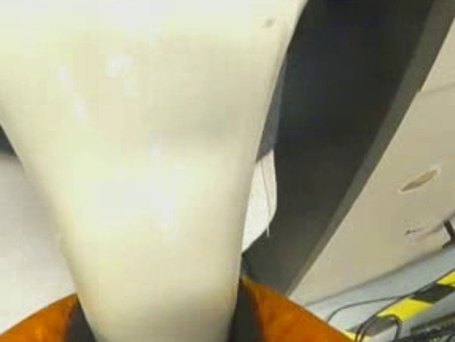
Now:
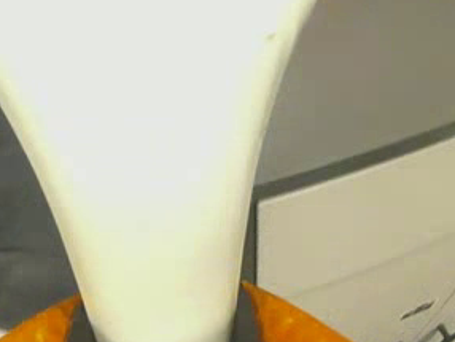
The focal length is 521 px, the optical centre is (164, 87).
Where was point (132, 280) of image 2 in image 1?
moved
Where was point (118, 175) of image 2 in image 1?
moved
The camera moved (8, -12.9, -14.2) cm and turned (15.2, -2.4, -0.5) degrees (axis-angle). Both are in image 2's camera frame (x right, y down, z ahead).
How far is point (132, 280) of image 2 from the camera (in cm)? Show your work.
Same point in image 1: it moved, so can't triangulate
Depth by eye ~ 11.6 cm
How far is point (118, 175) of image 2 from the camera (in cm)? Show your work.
Same point in image 1: it moved, so can't triangulate
Depth by eye ~ 11.6 cm
